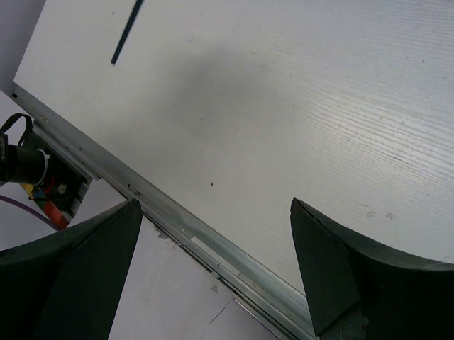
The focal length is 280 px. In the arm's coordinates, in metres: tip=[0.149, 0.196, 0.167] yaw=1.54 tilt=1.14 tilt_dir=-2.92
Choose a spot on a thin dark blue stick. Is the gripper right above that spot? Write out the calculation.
Thin dark blue stick: pixel (135, 14)
Spot straight below the gripper: (293, 216)
Error right in the image ≈ -0.247 m
Error up in the image ≈ 0.330 m
Image right, in the arm's axes = (cos(yaw), sin(yaw)) = (cos(1.54), sin(1.54)) = (0.031, 1.000)
Image up, in the arm's axes = (-sin(yaw), cos(yaw)) = (-1.000, 0.031)
Move = error right · image right + error up · image up = -0.247 · (0.031, 1.000) + 0.330 · (-1.000, 0.031) = (-0.338, -0.237) m
Goal = tip + move = (0.149, 0.196) + (-0.338, -0.237) = (-0.189, -0.041) m
Distance to move = √((-0.338)² + (-0.237)²) = 0.413 m
Lined up (within 0.02 m)? 0.413 ≥ 0.02, so no
